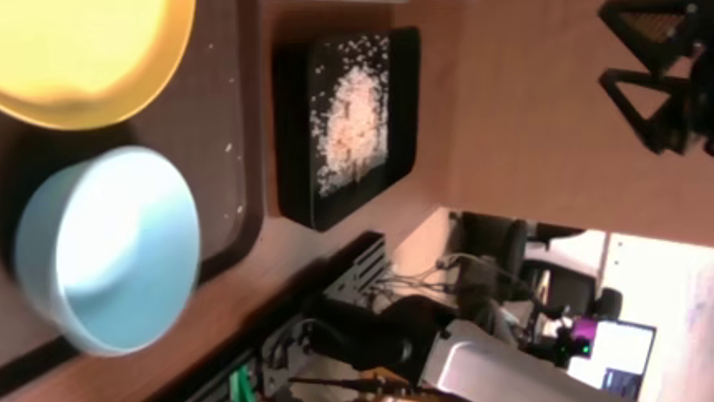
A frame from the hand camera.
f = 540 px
Tell me how far into the scene point 70,362 sits, measured from the camera. Measure in m. A rough figure will do. Answer in JSON.
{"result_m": 0.33}
nearer the camera? point 65,37 or point 651,45
Answer in JSON.
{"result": "point 65,37"}
Can you tell how far point 117,188 is from the camera (m)? A rough figure will do. Answer in JSON.
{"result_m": 0.34}
Is point 532,261 more than 8 m from where the picture was taken? Answer in JSON.
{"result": false}
